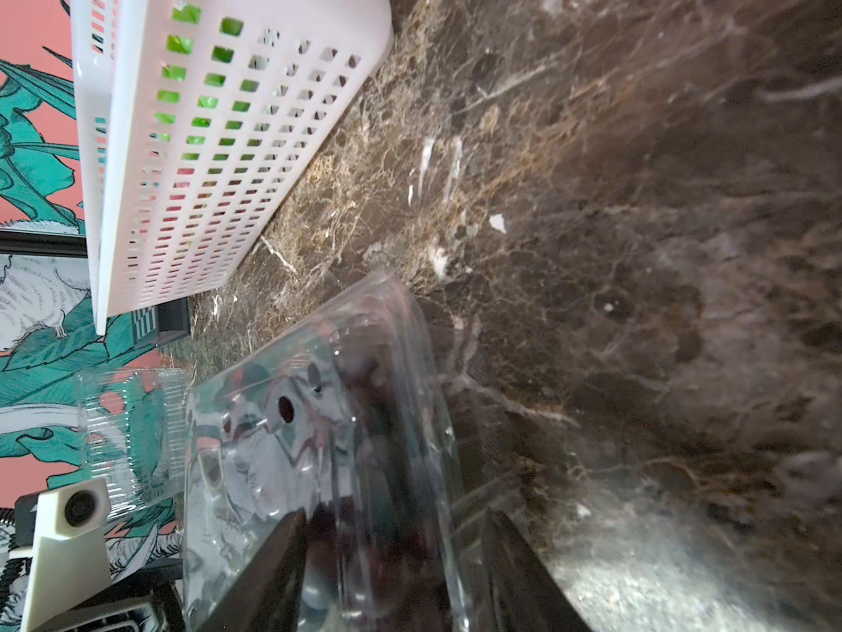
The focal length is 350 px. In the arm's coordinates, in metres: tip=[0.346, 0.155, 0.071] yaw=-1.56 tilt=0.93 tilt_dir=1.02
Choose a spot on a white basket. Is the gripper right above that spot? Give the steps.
White basket: pixel (221, 121)
Going straight down, the gripper lands at: (510, 467)
Error right in the picture ≈ -0.095 m
Error up in the picture ≈ 0.130 m
Picture right, in the arm's axes = (cos(yaw), sin(yaw)) = (cos(-1.56), sin(-1.56)) = (0.011, -1.000)
Picture up, in the arm's axes = (-sin(yaw), cos(yaw)) = (1.000, 0.011)
Move = error right × picture right + error up × picture up = -0.095 × (0.011, -1.000) + 0.130 × (1.000, 0.011) = (0.129, 0.096) m
New position = tip + move = (0.346, 0.155) + (0.129, 0.096) = (0.475, 0.251) m
Length of the move = √(0.129² + 0.096²) = 0.161 m
Lined up (within 0.02 m)? 0.161 ≥ 0.02, so no
